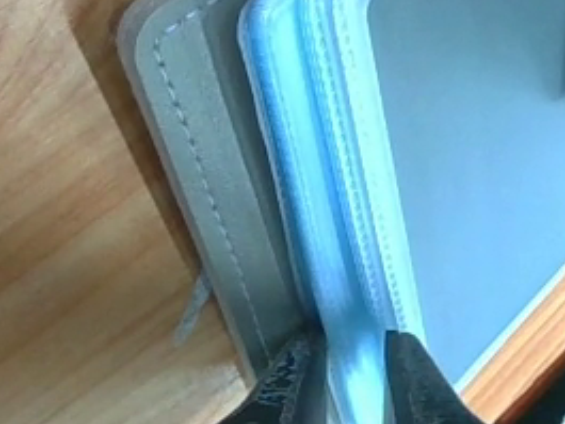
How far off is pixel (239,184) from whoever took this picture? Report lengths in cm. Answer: 11.9 cm
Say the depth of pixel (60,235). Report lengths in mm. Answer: 114 mm
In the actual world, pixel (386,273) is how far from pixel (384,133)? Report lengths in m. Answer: 0.025 m
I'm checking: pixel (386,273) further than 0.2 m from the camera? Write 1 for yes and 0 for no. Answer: 0
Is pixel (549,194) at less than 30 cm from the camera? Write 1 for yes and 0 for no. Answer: 1
